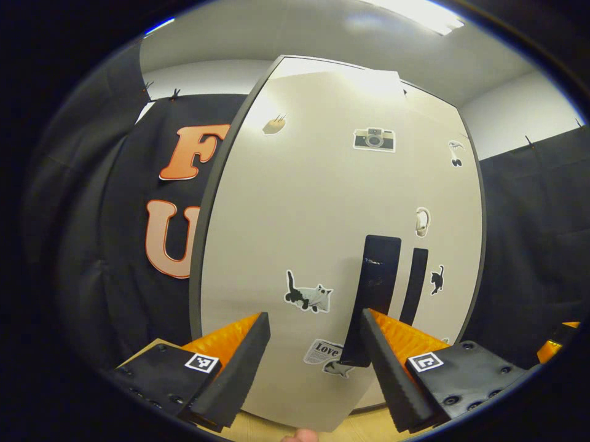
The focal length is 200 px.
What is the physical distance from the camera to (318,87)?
11.50 inches

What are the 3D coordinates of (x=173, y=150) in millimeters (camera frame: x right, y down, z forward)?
(-554, -355, 710)

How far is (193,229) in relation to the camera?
2.295 feet

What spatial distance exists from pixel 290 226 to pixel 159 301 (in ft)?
2.786

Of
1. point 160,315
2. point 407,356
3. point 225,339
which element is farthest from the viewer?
point 160,315

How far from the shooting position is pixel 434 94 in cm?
30.7

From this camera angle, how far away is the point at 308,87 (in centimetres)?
29.4

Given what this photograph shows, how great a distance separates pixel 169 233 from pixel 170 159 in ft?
1.185

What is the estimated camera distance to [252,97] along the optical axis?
0.977 feet

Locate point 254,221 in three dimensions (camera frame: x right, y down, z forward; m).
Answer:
(-0.051, 0.001, 0.247)

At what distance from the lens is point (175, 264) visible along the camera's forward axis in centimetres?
68.2

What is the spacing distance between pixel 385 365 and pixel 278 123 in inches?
13.60

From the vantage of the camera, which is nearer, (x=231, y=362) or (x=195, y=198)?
(x=231, y=362)

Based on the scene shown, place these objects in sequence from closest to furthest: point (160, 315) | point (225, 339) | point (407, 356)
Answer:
1. point (407, 356)
2. point (225, 339)
3. point (160, 315)

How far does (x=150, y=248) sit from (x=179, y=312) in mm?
338

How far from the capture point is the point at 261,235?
242mm

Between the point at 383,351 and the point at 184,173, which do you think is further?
the point at 184,173

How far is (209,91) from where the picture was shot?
797 millimetres

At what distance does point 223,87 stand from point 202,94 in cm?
13.1

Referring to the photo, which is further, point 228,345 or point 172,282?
point 172,282

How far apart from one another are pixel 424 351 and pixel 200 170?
0.864m

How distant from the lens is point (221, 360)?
0.075 meters

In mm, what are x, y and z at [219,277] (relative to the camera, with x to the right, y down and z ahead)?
(-100, 84, 236)
